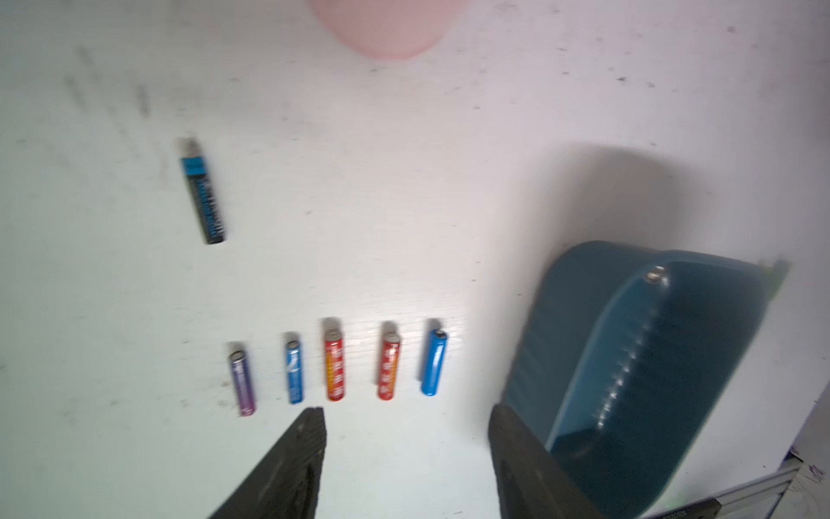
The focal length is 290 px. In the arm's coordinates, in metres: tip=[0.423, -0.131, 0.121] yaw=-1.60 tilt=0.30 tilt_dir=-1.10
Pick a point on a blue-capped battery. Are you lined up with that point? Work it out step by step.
Blue-capped battery: at (433, 363)
Spot straight below the gripper: (369, 282)
Gap right in the picture: about 0.043 m
Gap up in the picture: about -0.062 m
Picture right, in the arm's axes = (cos(yaw), sin(yaw)) = (cos(-1.60), sin(-1.60)) = (-0.029, -1.000)
Picture up, in the arm's axes = (-sin(yaw), cos(yaw)) = (1.000, -0.029)
Move = gap right * picture right + gap up * picture up = 0.043 * (-0.029, -1.000) + (-0.062) * (1.000, -0.029) = (-0.063, -0.041) m
Goal = tip + move = (0.423, -0.131) + (-0.063, -0.041) = (0.360, -0.172) m
Distance to move = sqrt((-0.063)^2 + (-0.041)^2) = 0.075 m
Lined up (within 0.02 m)? 0.075 >= 0.02, so no
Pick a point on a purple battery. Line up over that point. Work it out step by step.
Purple battery: at (240, 372)
Spot straight below the gripper: (369, 282)
Gap right in the picture: about -0.085 m
Gap up in the picture: about -0.045 m
Picture right, in the arm's axes = (cos(yaw), sin(yaw)) = (cos(-1.60), sin(-1.60)) = (-0.029, -1.000)
Picture up, in the arm's axes = (-sin(yaw), cos(yaw)) = (1.000, -0.029)
Move = gap right * picture right + gap up * picture up = -0.085 * (-0.029, -1.000) + (-0.045) * (1.000, -0.029) = (-0.043, 0.086) m
Goal = tip + move = (0.423, -0.131) + (-0.043, 0.086) = (0.380, -0.045) m
Distance to move = sqrt((-0.043)^2 + 0.086^2) = 0.096 m
Lined up before the move (within 0.02 m)? 0.096 >= 0.02, so no
